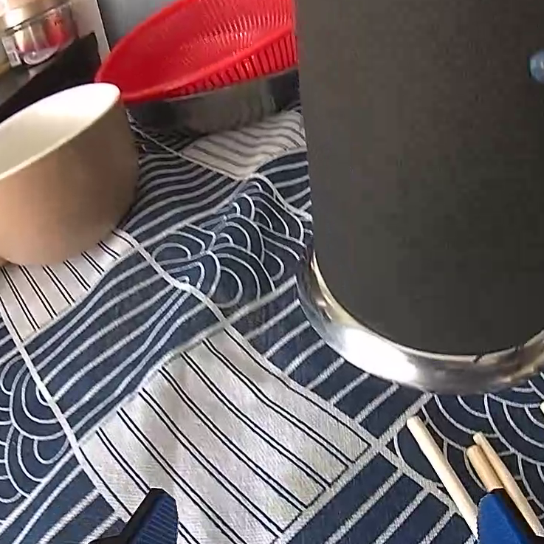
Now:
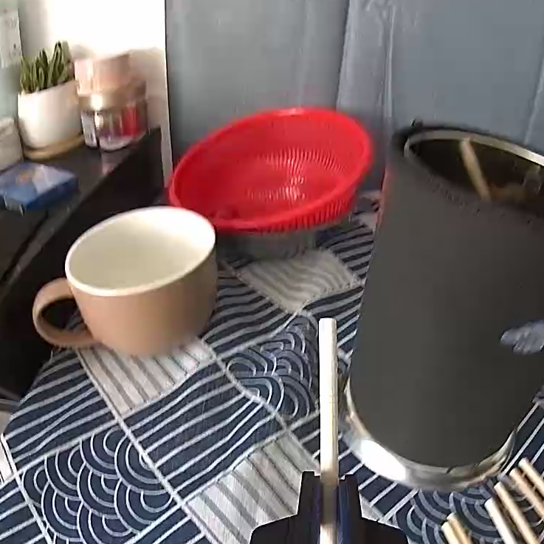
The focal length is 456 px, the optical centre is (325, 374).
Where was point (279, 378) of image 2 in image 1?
[216, 253]
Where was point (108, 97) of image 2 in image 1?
[25, 10]
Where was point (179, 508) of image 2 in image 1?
[73, 455]
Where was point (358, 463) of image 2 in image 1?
[336, 360]
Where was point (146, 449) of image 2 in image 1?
[44, 379]
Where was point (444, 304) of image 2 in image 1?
[406, 21]
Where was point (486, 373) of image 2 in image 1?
[515, 155]
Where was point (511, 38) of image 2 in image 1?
out of view
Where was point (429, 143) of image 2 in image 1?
out of view
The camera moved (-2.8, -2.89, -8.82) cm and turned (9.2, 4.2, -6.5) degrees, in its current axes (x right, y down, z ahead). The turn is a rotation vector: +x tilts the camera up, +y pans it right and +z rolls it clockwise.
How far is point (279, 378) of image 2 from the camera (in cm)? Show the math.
Match in image 1: (216, 253)
Lens distortion: too large to triangulate
Estimated depth ~ 27.6 cm
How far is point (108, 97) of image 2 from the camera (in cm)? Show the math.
Match in image 1: (25, 10)
Lens distortion: too large to triangulate
Estimated depth ~ 34.0 cm
